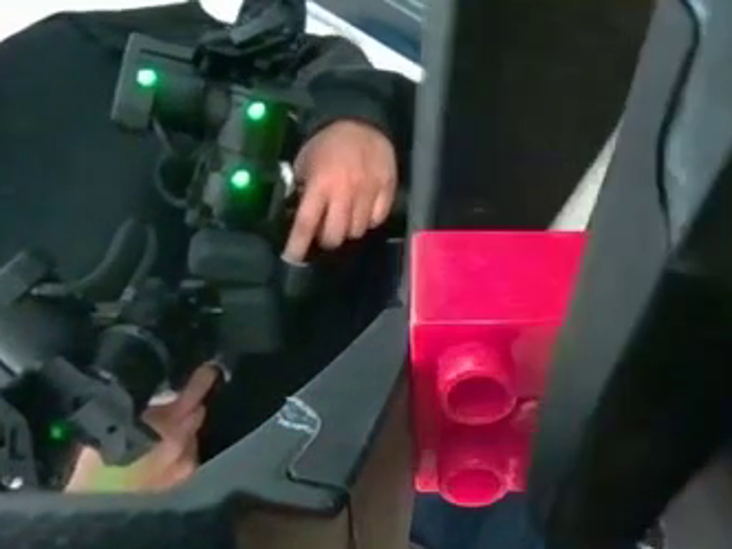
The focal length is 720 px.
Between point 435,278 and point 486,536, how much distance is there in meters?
0.70

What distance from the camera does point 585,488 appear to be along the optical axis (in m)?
0.07

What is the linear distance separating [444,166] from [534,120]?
1.5cm

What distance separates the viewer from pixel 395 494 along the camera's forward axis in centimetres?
8.0

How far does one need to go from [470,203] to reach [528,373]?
0.03m

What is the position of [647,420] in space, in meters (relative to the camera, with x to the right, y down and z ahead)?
(0.024, 0.013, 0.060)

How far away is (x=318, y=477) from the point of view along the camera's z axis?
63 millimetres

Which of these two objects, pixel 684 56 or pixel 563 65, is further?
pixel 563 65

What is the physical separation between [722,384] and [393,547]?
0.04 meters

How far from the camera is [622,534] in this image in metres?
0.07

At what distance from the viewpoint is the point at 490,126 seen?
0.319ft

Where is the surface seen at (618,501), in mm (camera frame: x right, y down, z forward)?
(25, 22, 68)

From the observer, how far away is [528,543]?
729 millimetres

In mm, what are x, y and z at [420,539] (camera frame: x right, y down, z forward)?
(57, 264, 738)

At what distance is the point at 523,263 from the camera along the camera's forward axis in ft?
0.29

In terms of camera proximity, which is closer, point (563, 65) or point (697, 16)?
point (697, 16)

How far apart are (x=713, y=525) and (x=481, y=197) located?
0.167 ft

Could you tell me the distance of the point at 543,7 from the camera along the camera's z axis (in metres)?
0.09

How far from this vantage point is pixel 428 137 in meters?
0.10

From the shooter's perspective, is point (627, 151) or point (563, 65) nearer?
point (627, 151)

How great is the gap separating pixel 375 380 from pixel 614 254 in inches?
1.42
